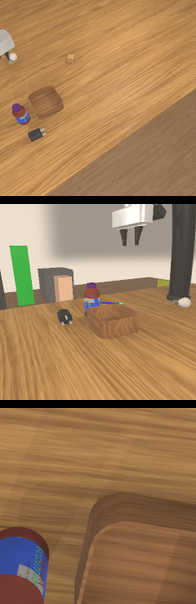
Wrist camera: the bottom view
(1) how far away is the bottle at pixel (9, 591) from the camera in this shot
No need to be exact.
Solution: 11 in.
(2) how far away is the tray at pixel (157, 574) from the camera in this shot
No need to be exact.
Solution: 15 in.
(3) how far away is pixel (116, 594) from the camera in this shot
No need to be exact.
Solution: 15 in.
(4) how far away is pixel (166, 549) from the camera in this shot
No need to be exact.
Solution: 14 in.
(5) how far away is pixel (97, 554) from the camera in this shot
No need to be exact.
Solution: 14 in.
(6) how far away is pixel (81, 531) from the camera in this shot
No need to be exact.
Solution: 14 in.
